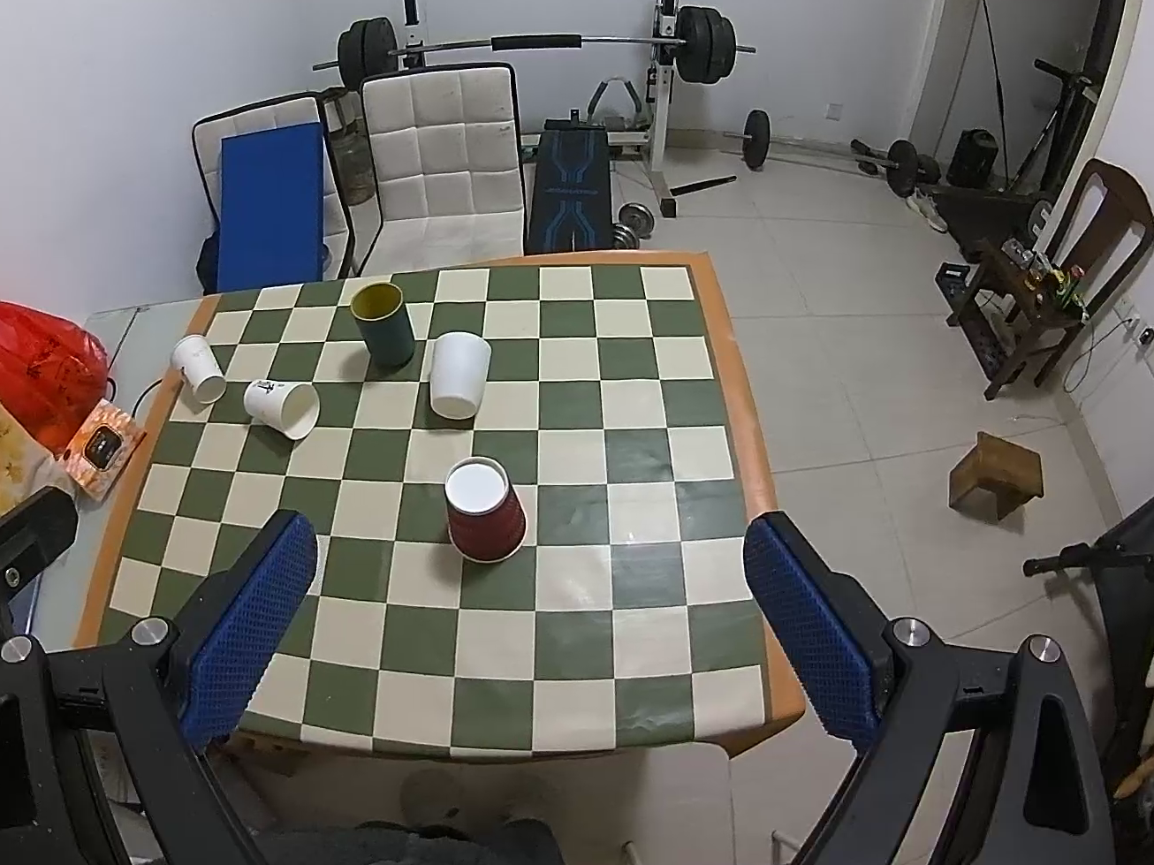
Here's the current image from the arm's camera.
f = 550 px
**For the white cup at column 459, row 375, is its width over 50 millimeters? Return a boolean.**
true

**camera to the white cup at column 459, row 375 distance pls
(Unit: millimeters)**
711 millimeters

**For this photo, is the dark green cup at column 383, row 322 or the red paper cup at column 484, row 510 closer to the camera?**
the red paper cup

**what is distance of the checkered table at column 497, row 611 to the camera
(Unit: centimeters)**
56.4 centimeters

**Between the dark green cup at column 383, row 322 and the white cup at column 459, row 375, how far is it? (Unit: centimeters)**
12.6 centimeters

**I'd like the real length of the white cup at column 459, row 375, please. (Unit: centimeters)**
12.3 centimeters

